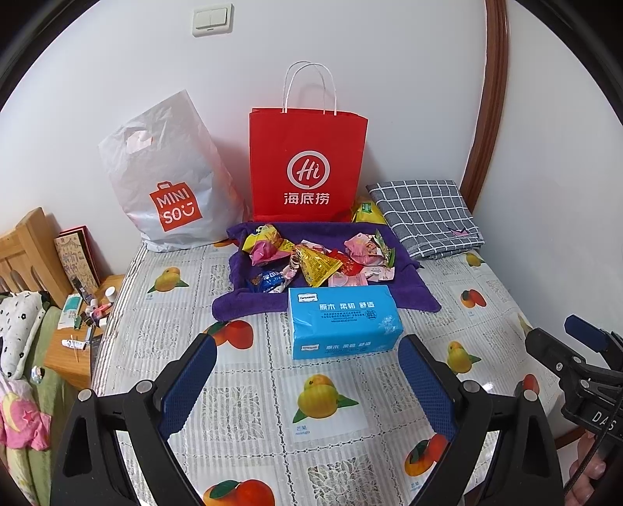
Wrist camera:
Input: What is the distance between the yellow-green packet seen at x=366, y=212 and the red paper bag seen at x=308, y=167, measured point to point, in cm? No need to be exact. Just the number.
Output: 19
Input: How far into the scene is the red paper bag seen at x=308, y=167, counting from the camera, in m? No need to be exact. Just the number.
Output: 0.44
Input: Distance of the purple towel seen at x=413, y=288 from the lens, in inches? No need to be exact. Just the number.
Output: 15
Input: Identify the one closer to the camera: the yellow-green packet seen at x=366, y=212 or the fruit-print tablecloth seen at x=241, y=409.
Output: fruit-print tablecloth
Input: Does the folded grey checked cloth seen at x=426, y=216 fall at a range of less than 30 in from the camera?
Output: Yep.
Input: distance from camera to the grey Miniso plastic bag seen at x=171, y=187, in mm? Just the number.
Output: 369
